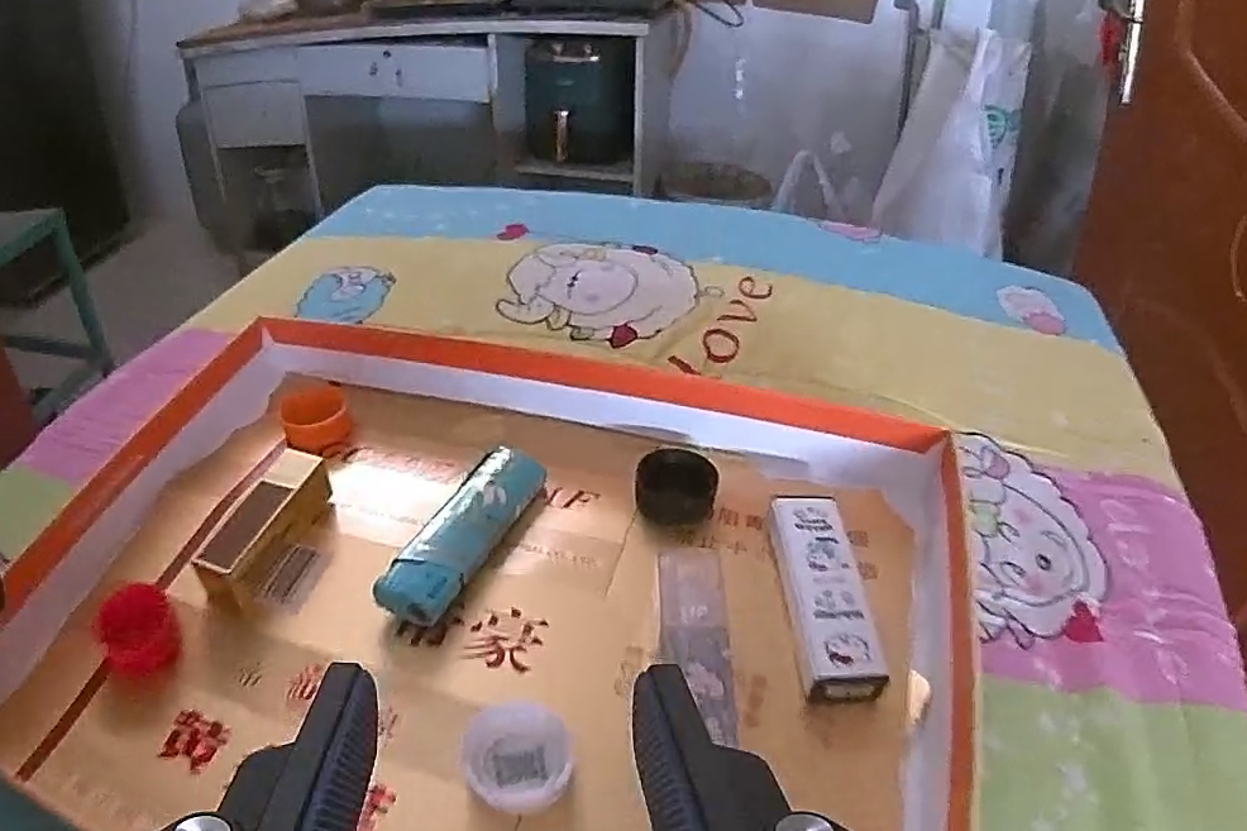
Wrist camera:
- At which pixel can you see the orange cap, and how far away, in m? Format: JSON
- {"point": [314, 418], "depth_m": 0.326}
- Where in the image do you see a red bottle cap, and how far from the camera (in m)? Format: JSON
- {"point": [137, 626], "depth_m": 0.235}
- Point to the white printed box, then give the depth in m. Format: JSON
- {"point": [826, 617], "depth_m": 0.220}
